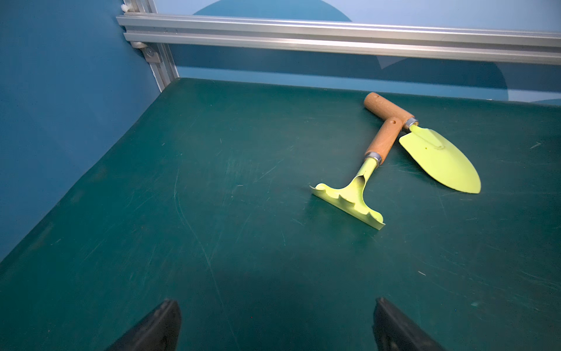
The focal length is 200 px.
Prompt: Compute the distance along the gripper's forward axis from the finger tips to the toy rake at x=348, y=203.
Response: 0.092 m

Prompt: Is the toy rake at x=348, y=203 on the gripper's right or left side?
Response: right

